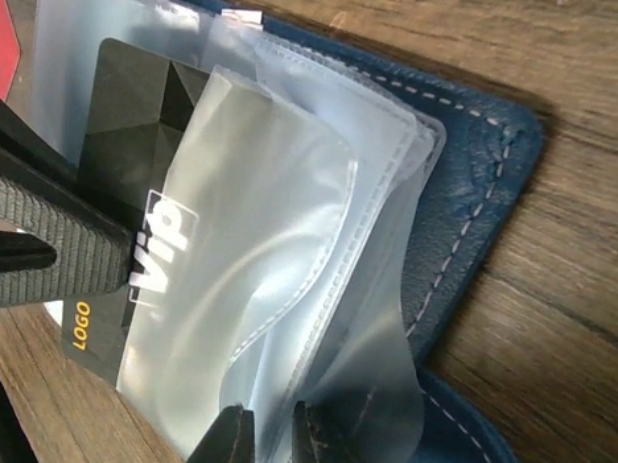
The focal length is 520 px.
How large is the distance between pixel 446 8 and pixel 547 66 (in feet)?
0.060

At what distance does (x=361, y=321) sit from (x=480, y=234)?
0.023 metres

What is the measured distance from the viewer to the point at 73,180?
118 millimetres

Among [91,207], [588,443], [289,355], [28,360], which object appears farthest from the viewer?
[28,360]

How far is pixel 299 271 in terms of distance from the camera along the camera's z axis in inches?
3.42

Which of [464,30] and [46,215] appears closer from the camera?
[464,30]

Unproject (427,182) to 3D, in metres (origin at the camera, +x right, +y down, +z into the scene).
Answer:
(0.018, -0.007, 0.080)

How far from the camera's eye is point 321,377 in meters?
0.089

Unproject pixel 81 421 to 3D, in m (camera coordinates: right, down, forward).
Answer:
(-0.084, 0.070, 0.180)

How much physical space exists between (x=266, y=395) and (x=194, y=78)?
0.205 feet

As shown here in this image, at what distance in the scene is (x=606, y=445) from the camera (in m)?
0.067

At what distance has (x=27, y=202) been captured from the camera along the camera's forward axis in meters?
0.104

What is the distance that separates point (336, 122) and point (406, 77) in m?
0.013

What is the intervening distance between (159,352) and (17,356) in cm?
15.5

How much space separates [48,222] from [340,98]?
0.226 feet

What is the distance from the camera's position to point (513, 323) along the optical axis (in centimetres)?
7.4

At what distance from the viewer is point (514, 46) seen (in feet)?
0.240

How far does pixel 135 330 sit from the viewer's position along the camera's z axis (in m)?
0.121

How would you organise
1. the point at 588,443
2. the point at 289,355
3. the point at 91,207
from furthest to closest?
the point at 91,207 → the point at 289,355 → the point at 588,443

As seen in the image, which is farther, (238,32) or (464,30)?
(238,32)

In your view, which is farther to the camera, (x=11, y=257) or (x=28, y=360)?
(x=28, y=360)

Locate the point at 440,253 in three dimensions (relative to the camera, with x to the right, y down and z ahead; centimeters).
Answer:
(1.9, 0.3, 7.9)

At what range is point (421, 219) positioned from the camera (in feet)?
0.264
